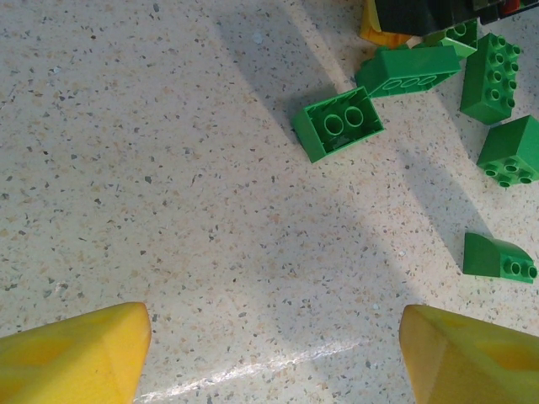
Prompt: Given that the green lego at [330, 125] won't move, must the green brick at [487, 101] go left or right to reach it?
Response: left

Prompt: Is the 1 centimeter finger gap too small to fit the green lego at [330, 125]?
Response: yes

